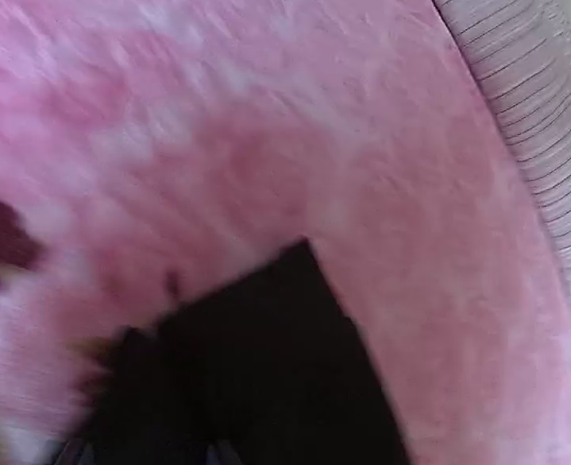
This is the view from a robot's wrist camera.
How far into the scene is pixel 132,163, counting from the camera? 22.5 cm
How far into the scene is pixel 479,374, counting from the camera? 47.8 cm
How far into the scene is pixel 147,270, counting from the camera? 21.4 cm
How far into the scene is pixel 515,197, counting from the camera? 70.6 cm
